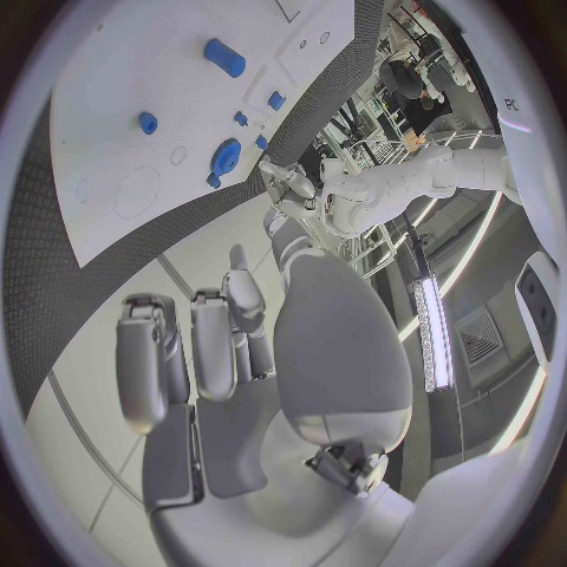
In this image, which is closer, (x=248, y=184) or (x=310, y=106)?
(x=310, y=106)

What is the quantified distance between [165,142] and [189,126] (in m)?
0.03

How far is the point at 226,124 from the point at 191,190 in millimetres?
110

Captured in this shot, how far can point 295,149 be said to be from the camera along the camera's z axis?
53.1cm

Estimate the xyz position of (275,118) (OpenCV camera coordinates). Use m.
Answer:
(-0.004, -0.275, 0.265)

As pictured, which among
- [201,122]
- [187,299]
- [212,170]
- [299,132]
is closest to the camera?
[201,122]

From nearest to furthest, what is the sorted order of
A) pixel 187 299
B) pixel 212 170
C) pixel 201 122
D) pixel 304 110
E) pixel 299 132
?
pixel 201 122
pixel 212 170
pixel 304 110
pixel 299 132
pixel 187 299

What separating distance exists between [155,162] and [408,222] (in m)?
0.87

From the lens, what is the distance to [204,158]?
206 millimetres

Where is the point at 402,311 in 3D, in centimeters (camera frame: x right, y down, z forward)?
(190.1, 34.8, 198.2)

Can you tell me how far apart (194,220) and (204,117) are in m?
0.22

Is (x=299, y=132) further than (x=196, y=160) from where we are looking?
Yes

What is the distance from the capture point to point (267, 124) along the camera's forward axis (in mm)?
264

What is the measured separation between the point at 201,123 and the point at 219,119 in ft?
0.10

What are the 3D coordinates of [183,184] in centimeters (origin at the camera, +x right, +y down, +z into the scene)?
(-14.9, -12.4, 20.8)

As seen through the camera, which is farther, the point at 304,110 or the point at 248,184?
the point at 248,184

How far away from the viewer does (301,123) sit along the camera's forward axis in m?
0.38

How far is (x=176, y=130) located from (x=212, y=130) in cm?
6.1

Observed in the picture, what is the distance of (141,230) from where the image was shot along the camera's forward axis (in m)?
0.19

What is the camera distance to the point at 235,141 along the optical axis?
0.22 m

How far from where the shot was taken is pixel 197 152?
0.18 meters

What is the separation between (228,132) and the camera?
0.20 metres

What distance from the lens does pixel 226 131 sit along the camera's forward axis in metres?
0.20
